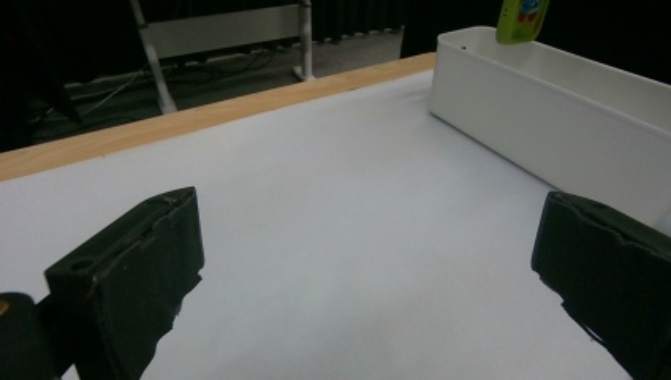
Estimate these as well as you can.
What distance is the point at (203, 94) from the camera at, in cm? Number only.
182.5
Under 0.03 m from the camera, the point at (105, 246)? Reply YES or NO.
NO
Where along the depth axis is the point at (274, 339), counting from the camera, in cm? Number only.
22.6
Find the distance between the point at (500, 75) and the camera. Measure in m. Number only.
0.342
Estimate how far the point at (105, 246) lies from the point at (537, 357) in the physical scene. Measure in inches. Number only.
10.1
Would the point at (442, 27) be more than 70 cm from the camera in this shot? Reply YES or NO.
YES
